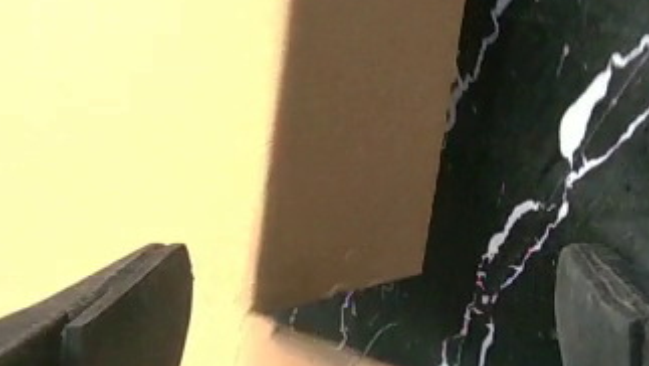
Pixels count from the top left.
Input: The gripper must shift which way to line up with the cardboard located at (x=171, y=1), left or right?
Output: left
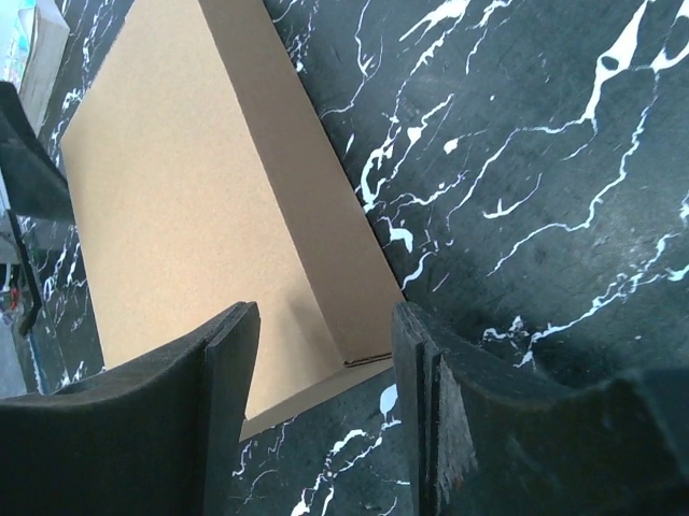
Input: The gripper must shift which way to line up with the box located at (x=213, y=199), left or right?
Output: left
